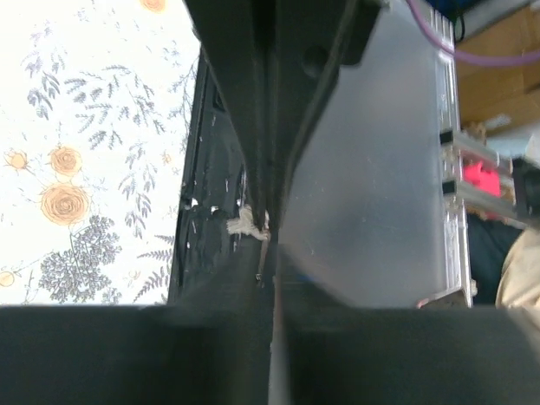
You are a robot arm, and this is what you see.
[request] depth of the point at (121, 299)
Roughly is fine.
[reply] 323 mm
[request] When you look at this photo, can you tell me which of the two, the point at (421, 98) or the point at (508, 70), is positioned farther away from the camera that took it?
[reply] The point at (508, 70)
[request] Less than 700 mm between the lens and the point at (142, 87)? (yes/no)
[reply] Yes
